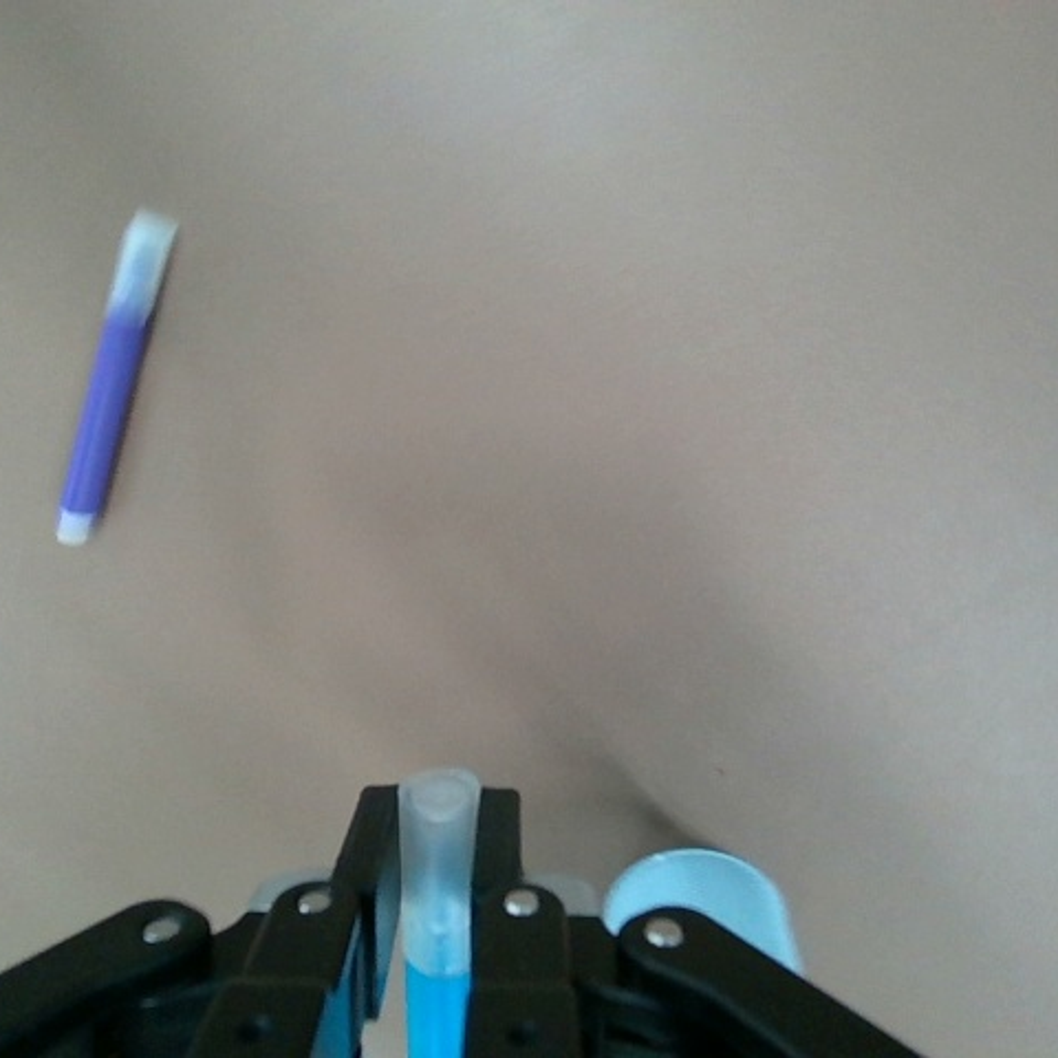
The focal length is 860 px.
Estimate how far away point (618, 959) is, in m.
0.112
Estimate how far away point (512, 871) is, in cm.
13.0
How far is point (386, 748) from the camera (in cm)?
38.3
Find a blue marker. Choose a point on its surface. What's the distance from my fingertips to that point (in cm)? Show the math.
Where the fingertips would meet: at (444, 843), depth ≈ 16.4 cm
Blue marker: at (146, 247), depth ≈ 32.4 cm
Ahead = object depth - fingertip depth = 32.4 - 16.4 = 16.0 cm
Right of the fingertips ≈ -12.4 cm
Down from the fingertips ≈ -16.8 cm
Distance = sqrt(ahead^2 + right^2 + down^2) = sqrt(16.0^2 + (-12.4)^2 + (-16.8)^2) = 26.3 cm
